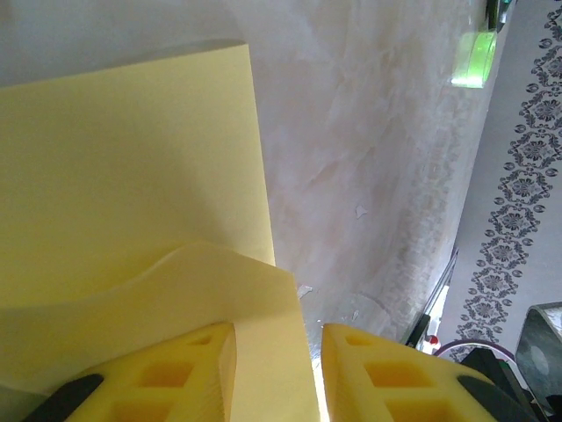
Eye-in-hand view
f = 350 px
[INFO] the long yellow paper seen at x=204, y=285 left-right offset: 0.018 m to the left
